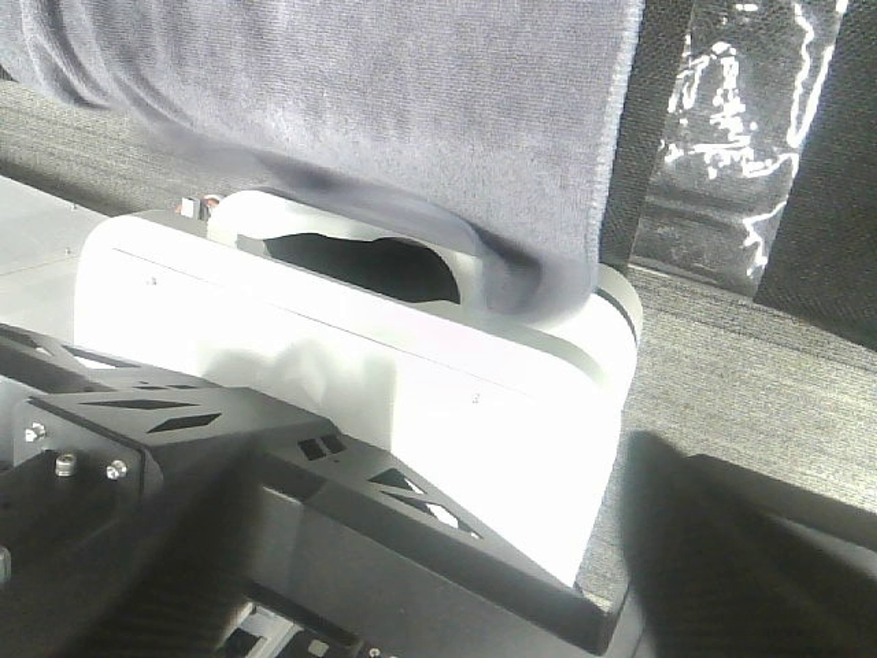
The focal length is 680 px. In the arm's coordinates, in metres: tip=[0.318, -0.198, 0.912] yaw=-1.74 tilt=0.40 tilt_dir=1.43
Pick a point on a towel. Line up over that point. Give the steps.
Towel: pixel (344, 96)
Where the gripper would land: (595, 243)
Offset right in the picture ≈ -0.105 m
Offset up in the picture ≈ 0.049 m
Picture right, in the arm's axes = (cos(yaw), sin(yaw)) = (cos(-1.74), sin(-1.74)) = (-0.168, -0.986)
Picture up, in the arm's axes = (-sin(yaw), cos(yaw)) = (0.986, -0.168)
Move = offset right × picture right + offset up × picture up = -0.105 × (-0.168, -0.986) + 0.049 × (0.986, -0.168) = (0.066, 0.095) m
Goal = tip + move = (0.318, -0.198) + (0.066, 0.095) = (0.384, -0.103) m
Length of the move = √(0.066² + 0.095²) = 0.116 m
Lined up to begin with (within 0.02 m)? 0.116 ≥ 0.02, so no
